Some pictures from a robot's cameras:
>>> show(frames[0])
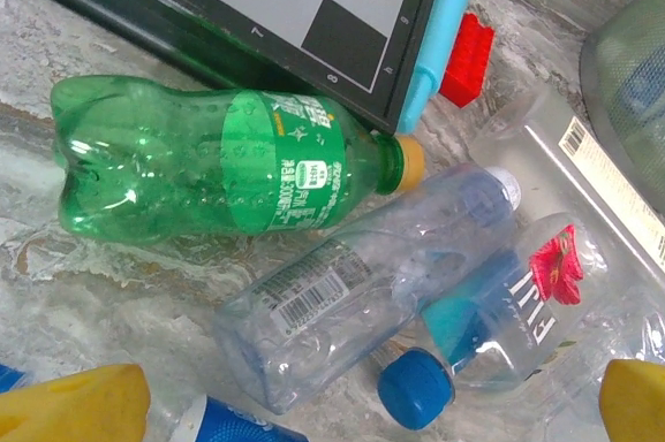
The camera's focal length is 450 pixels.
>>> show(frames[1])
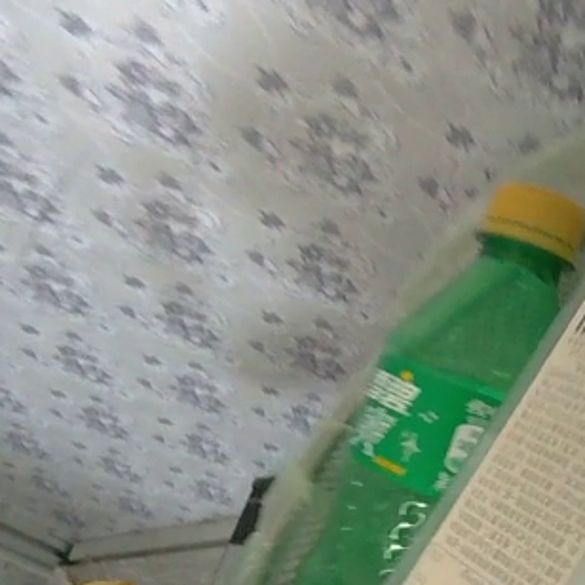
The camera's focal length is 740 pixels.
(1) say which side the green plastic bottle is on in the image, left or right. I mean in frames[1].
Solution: right
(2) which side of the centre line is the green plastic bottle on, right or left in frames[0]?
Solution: left
